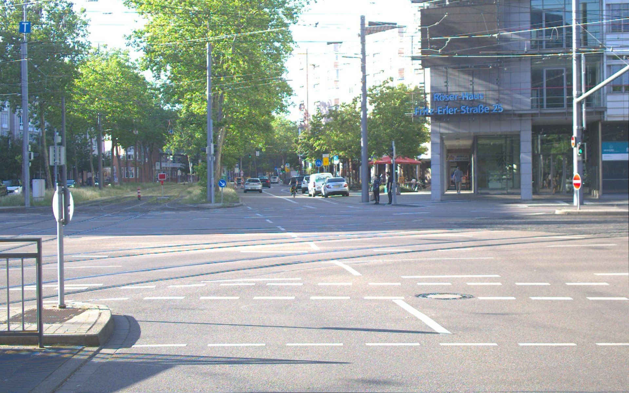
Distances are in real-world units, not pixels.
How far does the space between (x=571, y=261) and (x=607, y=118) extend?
44080mm

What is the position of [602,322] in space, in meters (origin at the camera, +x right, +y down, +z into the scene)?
(3.12, 1.39, 12.08)

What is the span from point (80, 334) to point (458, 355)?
3.43 meters

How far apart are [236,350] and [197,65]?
68.6m

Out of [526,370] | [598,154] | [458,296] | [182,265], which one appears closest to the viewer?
[526,370]

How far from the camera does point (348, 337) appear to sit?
10868 mm

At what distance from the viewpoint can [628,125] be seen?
62.2 m

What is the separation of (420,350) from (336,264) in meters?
10.0

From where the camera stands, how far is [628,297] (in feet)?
47.7

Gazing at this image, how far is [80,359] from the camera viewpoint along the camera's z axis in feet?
31.1

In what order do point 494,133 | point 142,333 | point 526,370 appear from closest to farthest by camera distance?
point 526,370 → point 142,333 → point 494,133

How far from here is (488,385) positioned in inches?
328

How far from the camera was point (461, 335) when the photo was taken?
433 inches

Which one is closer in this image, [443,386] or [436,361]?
[443,386]

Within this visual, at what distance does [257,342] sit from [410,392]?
2679 millimetres

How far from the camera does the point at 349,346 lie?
33.9 feet

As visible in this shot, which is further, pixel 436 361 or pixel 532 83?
pixel 532 83

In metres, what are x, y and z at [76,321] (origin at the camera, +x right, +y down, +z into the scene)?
(-2.35, 1.28, 11.18)

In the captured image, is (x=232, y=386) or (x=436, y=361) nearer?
(x=232, y=386)

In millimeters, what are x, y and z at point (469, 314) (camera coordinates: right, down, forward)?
(1768, 1365, 12628)

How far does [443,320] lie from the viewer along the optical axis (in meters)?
12.1

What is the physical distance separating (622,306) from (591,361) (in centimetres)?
424

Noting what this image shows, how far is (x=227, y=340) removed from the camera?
10.8 meters
